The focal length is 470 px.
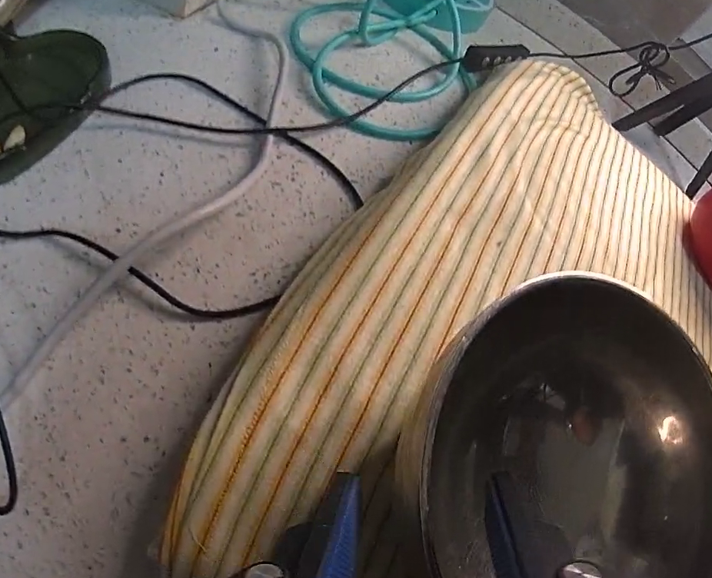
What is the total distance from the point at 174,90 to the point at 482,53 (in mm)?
230

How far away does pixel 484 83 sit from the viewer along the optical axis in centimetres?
32.0

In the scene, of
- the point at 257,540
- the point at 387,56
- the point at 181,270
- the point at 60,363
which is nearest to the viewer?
the point at 257,540

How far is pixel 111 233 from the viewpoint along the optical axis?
0.216 meters

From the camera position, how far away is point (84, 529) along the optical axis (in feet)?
0.506

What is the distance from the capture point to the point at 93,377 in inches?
7.24

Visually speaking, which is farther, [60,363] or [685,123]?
[685,123]

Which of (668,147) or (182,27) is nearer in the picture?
(182,27)

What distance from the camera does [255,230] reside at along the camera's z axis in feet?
0.783

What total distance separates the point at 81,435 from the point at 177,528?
0.220 feet

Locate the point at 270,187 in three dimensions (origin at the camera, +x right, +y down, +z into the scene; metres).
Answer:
(-0.048, -0.057, 0.253)

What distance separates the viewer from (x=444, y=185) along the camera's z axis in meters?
0.243

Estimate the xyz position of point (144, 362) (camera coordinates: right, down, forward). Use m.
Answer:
(-0.095, 0.029, 0.193)

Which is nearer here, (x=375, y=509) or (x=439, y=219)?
(x=375, y=509)

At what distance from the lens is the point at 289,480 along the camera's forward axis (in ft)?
0.530

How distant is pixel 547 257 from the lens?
0.248 meters

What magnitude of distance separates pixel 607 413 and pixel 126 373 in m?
0.204

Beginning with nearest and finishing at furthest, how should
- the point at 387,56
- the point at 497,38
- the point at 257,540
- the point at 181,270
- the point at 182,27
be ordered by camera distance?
1. the point at 257,540
2. the point at 181,270
3. the point at 182,27
4. the point at 387,56
5. the point at 497,38

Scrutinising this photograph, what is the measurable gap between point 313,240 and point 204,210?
60 mm

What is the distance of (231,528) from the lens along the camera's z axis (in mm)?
147

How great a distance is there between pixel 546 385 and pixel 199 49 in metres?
0.306

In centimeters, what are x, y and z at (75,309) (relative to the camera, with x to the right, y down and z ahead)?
(-13.2, 0.4, 19.3)

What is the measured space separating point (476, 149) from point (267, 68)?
0.153 metres
